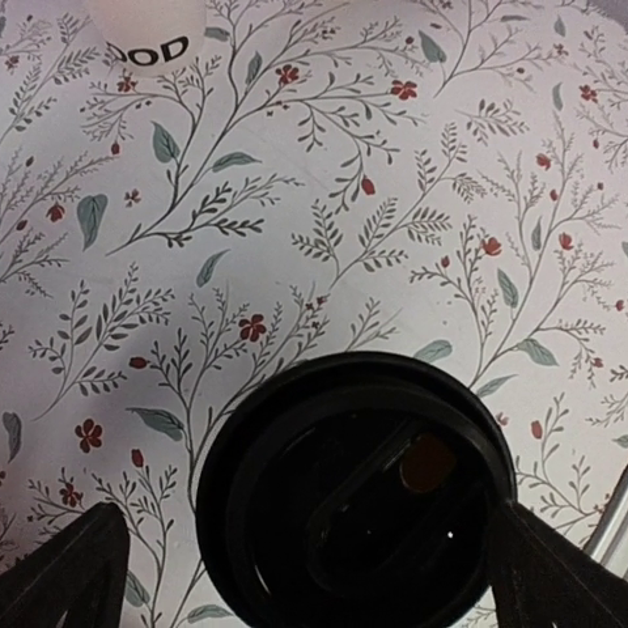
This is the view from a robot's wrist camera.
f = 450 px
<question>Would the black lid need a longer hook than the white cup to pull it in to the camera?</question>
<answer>no</answer>
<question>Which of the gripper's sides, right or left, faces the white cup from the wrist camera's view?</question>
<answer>left</answer>
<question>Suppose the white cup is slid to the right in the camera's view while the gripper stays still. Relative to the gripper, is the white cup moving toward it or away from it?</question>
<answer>toward it</answer>
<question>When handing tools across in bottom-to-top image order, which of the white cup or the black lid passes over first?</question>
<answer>the black lid</answer>
